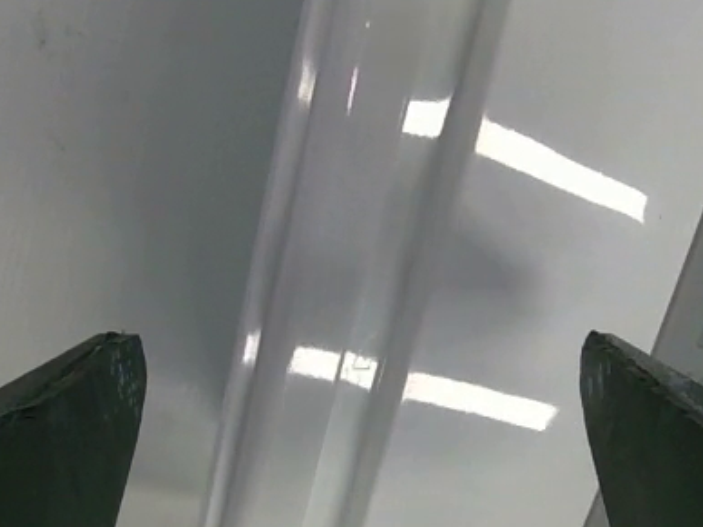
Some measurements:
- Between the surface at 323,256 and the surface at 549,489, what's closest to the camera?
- The surface at 323,256
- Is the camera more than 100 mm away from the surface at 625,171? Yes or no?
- Yes
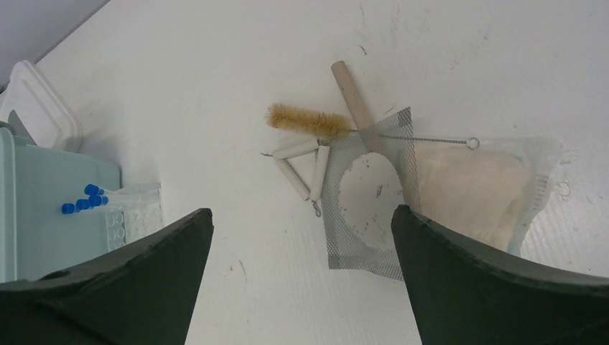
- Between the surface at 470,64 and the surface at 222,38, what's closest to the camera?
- The surface at 470,64
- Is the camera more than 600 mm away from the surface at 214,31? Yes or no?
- No
